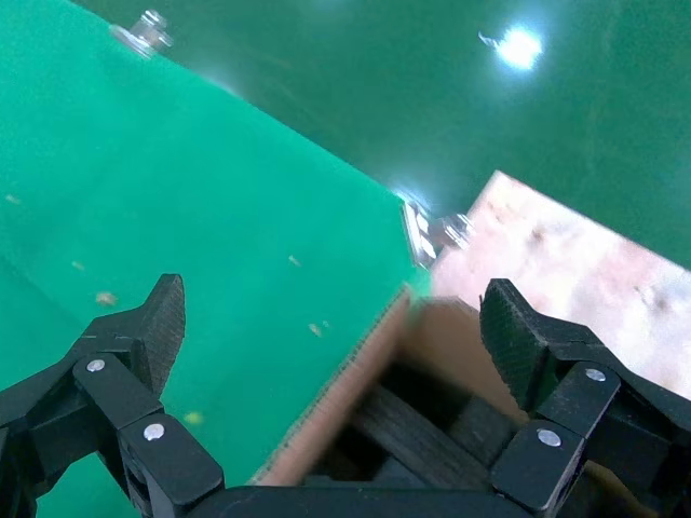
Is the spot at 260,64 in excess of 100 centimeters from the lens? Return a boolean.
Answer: false
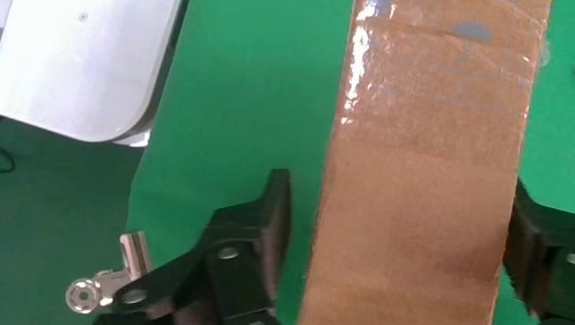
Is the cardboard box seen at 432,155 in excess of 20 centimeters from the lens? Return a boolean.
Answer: false
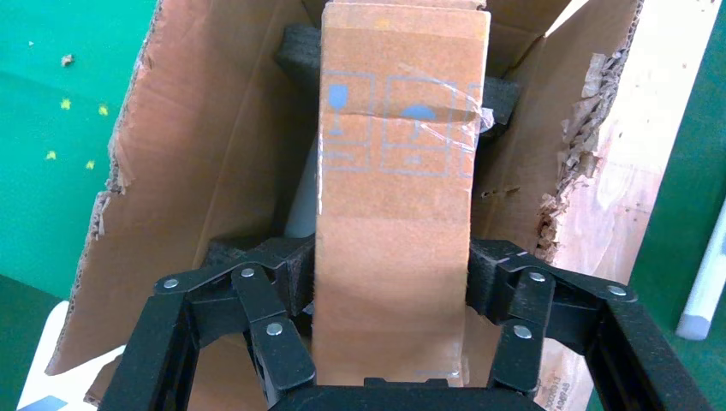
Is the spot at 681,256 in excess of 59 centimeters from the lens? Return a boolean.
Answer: false
